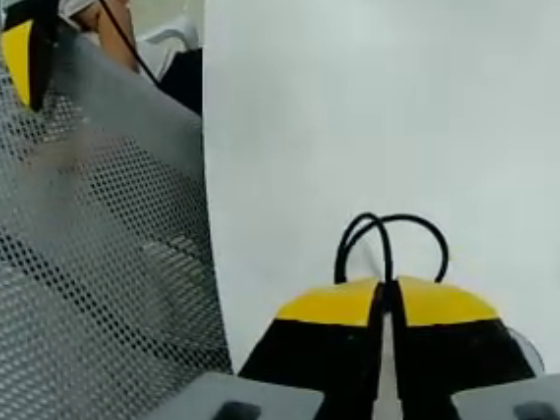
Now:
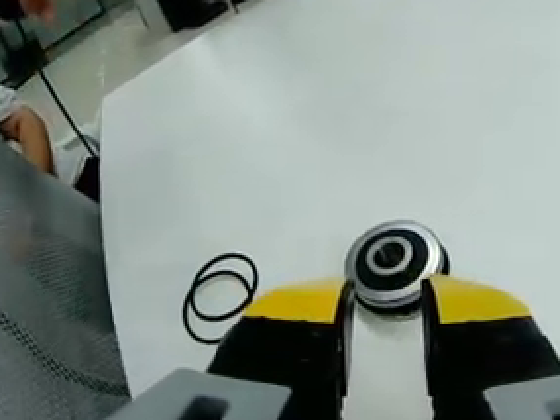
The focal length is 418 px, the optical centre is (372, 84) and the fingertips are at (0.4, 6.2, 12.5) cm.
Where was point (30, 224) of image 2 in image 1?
[101, 134]
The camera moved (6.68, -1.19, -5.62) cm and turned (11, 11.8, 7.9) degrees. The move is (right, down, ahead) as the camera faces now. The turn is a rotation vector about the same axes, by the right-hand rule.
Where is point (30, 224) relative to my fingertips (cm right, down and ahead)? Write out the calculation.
Same point in image 1: (101, 134)
Lens distortion: too large to triangulate
Estimated depth ≈ 21.3 cm
Right of the camera ≈ -24.8 cm
Down from the camera ≈ 10.2 cm
Offset = (right, down, depth) - fingertips = (-24.8, 10.2, 21.3) - (0.4, 6.2, 12.5) = (-25.2, 4.0, 8.8) cm
Between the fingers? no
